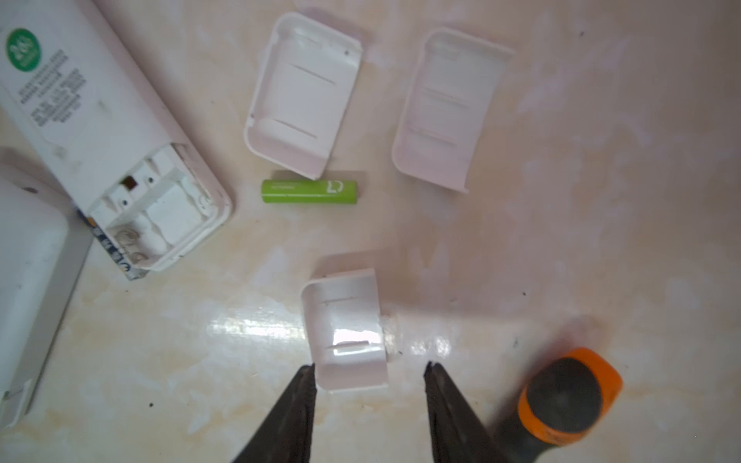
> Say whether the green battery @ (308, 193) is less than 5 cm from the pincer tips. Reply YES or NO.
NO
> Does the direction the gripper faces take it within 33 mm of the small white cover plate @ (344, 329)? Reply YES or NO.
YES
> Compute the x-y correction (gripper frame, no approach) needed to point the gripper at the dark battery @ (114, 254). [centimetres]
Left by 11.9 cm / up by 2.4 cm
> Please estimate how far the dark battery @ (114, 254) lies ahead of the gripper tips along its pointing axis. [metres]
0.045 m
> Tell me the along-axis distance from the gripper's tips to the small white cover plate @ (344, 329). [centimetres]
3.8 cm
